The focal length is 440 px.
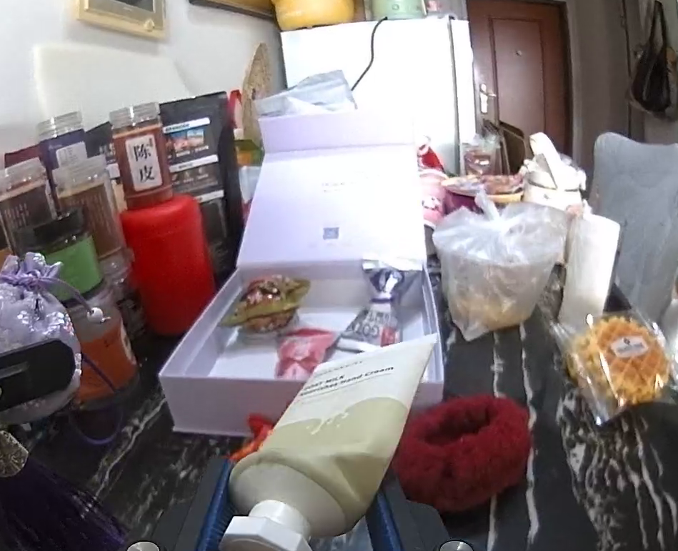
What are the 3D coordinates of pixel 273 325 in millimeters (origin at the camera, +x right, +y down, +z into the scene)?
(-69, 52, 455)

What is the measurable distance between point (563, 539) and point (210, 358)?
35.1cm

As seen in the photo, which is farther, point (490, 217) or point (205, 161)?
point (205, 161)

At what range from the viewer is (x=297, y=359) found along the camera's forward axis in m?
0.406

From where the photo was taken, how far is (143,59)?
0.692 meters

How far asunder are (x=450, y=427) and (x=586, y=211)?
473mm

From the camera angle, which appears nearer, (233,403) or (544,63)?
(233,403)

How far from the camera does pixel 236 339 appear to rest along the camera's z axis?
471mm

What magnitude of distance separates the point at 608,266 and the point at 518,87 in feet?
12.432

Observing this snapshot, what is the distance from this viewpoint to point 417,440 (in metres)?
0.262

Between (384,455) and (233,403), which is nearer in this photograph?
(384,455)

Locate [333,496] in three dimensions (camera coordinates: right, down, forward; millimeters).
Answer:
(-1, 50, 91)

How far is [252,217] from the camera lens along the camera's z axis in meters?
0.566

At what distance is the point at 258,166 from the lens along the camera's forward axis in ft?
2.651

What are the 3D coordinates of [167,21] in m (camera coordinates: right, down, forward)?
(-0.329, -0.541, 0.751)

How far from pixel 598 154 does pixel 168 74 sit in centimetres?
94.0

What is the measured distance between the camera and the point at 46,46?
47.4cm

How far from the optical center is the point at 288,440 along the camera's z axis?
10.7cm

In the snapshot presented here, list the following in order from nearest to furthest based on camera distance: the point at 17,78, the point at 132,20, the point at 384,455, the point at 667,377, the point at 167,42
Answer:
the point at 384,455 < the point at 667,377 < the point at 17,78 < the point at 132,20 < the point at 167,42

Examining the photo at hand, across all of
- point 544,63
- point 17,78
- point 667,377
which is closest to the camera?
point 667,377

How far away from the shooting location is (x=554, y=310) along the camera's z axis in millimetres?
497

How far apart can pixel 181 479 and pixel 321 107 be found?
0.652 metres

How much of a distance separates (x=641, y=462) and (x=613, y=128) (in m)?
3.330
